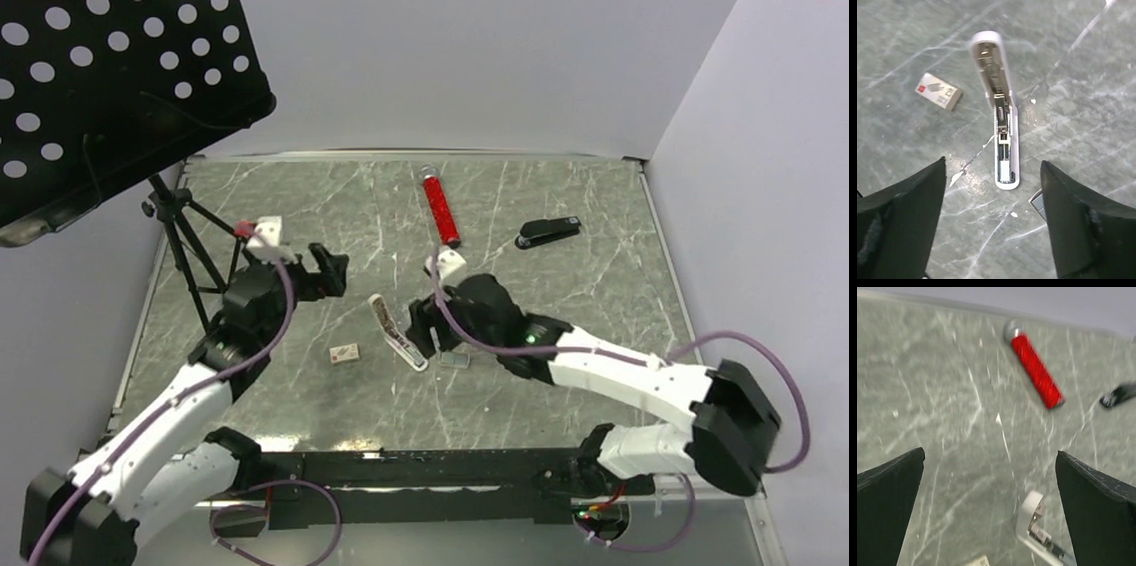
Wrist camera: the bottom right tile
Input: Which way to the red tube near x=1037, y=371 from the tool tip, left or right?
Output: right
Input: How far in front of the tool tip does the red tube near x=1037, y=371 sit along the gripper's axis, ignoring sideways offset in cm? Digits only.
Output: 31.7
